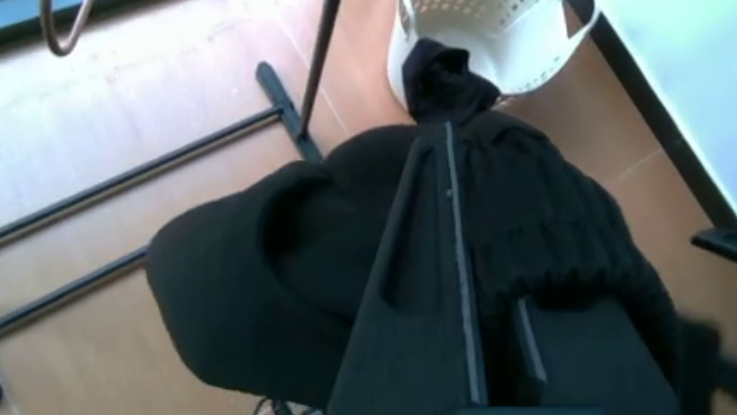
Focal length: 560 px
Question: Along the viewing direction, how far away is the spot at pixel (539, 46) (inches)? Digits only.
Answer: 51.9

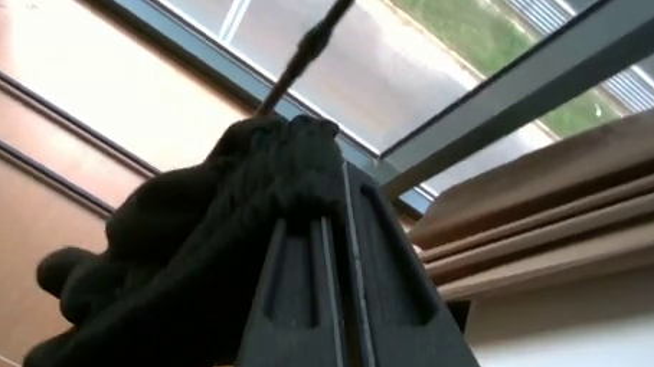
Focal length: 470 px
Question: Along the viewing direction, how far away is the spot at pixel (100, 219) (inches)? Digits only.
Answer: 45.6

